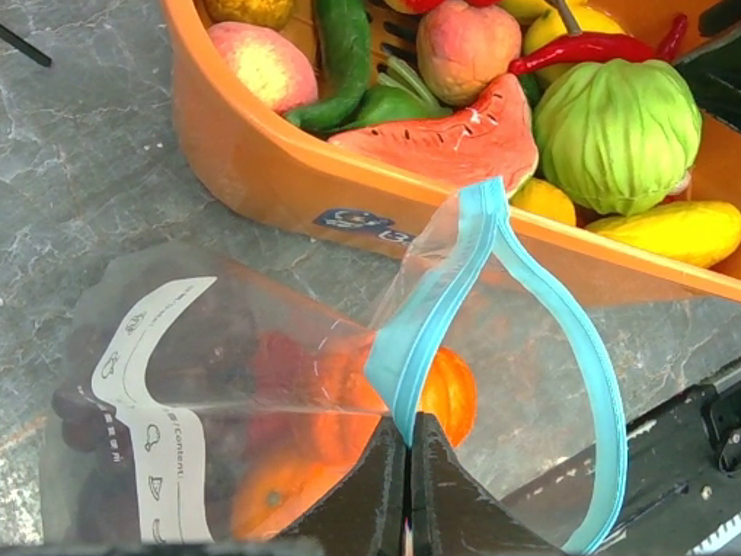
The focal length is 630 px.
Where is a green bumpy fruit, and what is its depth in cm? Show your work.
Position in the image: (615, 122)
Opposite edges: (535, 137), (699, 137)
Size in pixels = 699 - 535 = 164 px
Real size: about 9.0 cm
Depth = focal length * real size / size in pixels = 630 * 9.0 / 164 = 34.6 cm
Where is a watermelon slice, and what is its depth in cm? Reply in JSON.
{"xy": [469, 146], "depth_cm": 33.8}
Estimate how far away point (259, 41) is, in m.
0.30
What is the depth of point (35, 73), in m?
0.34
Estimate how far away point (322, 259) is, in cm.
40.1
